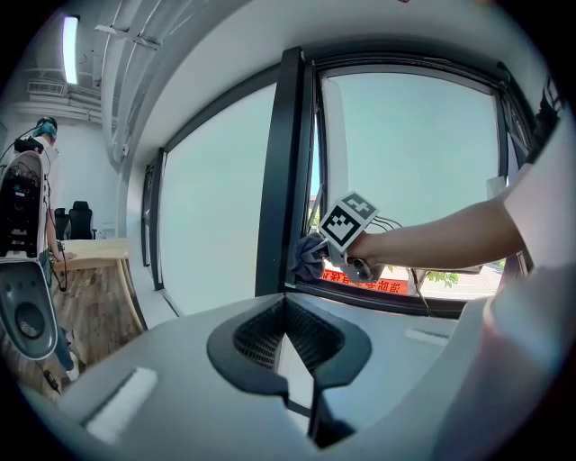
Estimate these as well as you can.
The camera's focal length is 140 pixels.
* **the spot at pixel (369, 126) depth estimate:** 386 millimetres.
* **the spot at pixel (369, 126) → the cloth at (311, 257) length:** 517 millimetres.
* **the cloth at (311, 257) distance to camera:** 300 millimetres.
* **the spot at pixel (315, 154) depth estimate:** 489 millimetres.
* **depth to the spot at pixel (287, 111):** 306 millimetres.
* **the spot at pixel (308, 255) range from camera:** 308 millimetres.
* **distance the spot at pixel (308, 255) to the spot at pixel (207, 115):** 1074 millimetres.
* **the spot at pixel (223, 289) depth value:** 692 millimetres.
